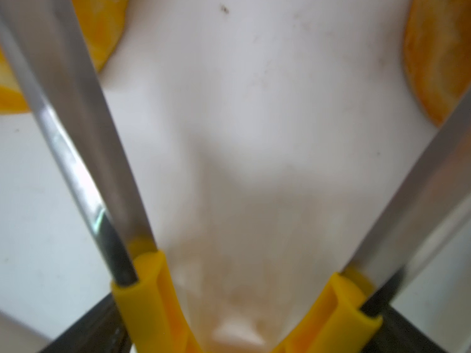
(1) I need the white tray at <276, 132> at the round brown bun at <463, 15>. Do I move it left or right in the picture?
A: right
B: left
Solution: A: right
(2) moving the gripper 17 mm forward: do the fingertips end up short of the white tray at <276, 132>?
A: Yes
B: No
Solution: A: Yes
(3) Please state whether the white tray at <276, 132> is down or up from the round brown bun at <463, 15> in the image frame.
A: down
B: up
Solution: A: down
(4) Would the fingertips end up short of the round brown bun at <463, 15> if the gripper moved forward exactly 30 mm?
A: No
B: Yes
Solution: A: No
